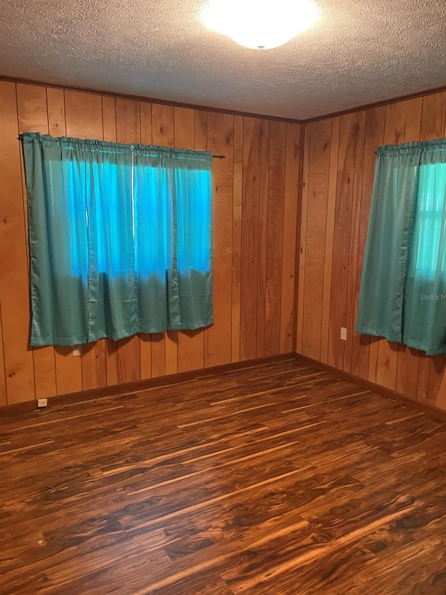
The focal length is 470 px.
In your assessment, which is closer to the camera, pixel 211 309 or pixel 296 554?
pixel 296 554

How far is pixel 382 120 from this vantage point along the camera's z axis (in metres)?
3.78

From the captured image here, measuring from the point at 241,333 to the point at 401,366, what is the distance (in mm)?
1497

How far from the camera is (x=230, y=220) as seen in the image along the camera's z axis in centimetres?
428

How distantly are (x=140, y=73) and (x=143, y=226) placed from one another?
3.78 feet

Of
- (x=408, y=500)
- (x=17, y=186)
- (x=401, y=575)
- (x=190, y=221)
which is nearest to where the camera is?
(x=401, y=575)

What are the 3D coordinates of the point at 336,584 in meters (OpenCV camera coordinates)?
(0.47, 1.19, 1.93)

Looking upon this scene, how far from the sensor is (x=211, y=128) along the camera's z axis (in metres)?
4.05

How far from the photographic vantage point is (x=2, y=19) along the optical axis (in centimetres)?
223

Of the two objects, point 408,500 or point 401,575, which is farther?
point 408,500

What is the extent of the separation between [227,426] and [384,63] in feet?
8.48

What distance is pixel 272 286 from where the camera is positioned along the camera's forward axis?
4.67 meters

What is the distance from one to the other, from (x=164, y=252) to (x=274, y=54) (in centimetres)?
179

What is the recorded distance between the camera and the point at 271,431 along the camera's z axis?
329 centimetres

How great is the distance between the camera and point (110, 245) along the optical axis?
12.0ft

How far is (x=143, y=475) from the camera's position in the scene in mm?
2719

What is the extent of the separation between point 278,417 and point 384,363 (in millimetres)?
1103

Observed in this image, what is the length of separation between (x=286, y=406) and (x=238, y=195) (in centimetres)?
194

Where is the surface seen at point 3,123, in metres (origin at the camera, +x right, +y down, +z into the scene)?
(-1.52, -1.20, 3.22)

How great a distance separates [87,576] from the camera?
1.96 metres

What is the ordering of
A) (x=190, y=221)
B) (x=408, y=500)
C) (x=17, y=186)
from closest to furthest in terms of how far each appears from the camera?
(x=408, y=500) < (x=17, y=186) < (x=190, y=221)

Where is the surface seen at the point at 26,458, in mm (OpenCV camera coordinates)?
(-1218, 995, 2890)

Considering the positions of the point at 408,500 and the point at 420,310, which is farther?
the point at 420,310
